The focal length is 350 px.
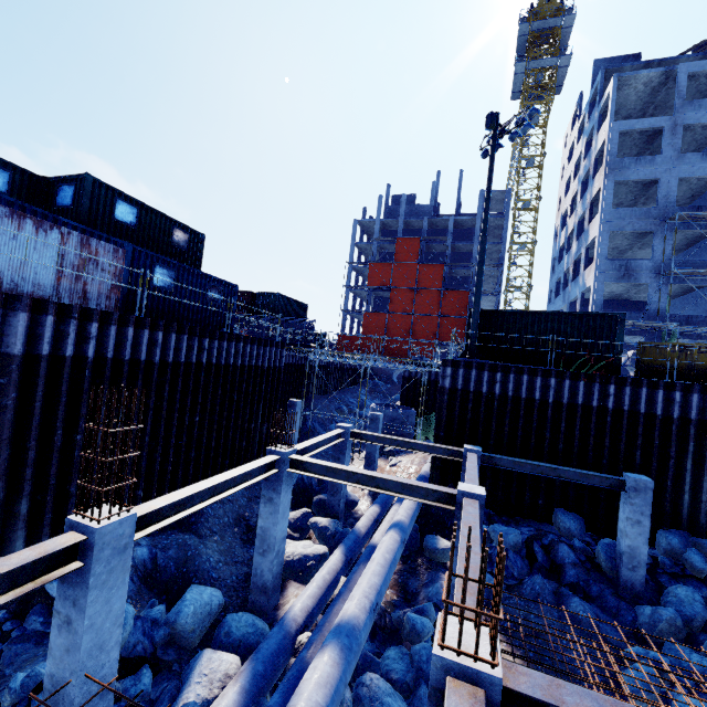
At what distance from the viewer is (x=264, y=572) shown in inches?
370

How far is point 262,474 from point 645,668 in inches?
393

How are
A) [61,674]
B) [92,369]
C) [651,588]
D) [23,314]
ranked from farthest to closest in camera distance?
[651,588], [92,369], [23,314], [61,674]

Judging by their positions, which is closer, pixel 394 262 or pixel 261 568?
pixel 261 568

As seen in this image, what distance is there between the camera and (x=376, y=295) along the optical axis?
62031 mm

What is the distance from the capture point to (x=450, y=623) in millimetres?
3660

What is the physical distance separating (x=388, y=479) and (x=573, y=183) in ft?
141

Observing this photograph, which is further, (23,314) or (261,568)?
(261,568)

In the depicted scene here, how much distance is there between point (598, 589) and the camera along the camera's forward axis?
11.1 m

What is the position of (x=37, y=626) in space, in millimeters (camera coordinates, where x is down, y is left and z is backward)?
(5907, 6837, -7637)

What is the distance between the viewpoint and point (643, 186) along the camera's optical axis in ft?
94.0

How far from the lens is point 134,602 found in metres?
8.63

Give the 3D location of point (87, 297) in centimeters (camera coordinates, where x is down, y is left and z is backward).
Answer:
(-175, 834, -1109)

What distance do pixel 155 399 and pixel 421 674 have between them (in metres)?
10.3

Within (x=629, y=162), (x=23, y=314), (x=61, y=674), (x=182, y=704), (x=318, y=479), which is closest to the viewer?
(x=61, y=674)

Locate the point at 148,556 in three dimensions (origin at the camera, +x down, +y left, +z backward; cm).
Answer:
(586, 592, -1021)

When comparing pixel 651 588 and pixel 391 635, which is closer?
pixel 391 635

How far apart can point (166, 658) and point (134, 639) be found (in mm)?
760

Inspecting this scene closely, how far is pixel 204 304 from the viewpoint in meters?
15.8

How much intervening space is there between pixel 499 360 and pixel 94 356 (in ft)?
50.0

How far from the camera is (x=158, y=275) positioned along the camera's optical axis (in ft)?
44.2

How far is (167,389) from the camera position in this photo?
1130cm

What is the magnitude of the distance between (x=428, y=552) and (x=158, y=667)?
927 centimetres
